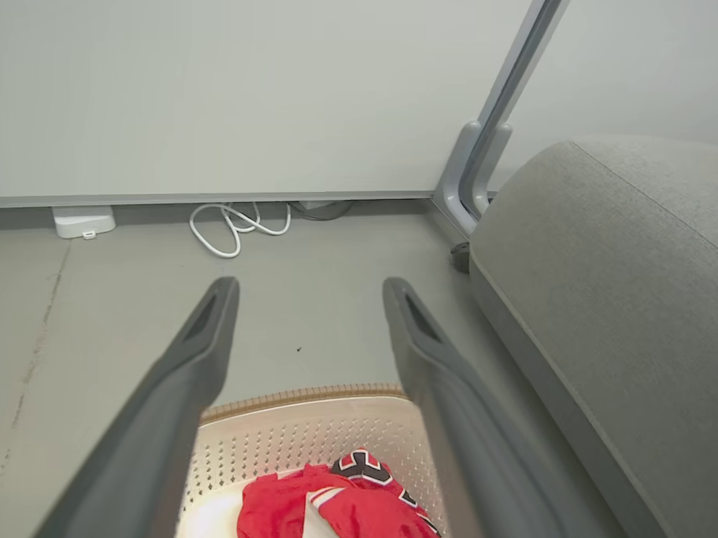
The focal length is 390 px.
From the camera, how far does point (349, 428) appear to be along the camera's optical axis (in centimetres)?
41.2

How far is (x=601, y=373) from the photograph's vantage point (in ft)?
1.471

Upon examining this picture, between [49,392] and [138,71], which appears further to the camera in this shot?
[138,71]

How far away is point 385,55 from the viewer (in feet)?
1.993

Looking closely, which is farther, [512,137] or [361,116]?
[512,137]

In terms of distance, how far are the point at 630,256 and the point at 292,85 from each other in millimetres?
504

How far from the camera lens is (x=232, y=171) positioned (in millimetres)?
659

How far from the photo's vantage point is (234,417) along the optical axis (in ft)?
1.116

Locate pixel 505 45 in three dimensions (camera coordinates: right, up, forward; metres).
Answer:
(0.251, 0.386, 0.670)

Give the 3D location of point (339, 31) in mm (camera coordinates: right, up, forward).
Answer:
(-28, 351, 557)

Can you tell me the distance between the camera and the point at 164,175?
617 mm

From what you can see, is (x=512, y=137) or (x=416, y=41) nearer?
(x=416, y=41)

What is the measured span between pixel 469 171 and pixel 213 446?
740mm

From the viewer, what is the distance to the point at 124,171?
587mm

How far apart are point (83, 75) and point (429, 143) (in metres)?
0.588

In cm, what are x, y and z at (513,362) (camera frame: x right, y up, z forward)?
(25.5, -15.6, 66.4)

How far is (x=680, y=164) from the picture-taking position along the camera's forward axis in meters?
0.467

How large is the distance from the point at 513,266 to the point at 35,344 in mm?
671

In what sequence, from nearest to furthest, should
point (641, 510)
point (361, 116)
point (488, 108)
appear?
point (641, 510), point (361, 116), point (488, 108)

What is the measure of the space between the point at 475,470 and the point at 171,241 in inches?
28.32

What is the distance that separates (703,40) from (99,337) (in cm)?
123.7

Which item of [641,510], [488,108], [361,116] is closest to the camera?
[641,510]

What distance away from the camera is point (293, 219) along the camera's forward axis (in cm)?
80.2
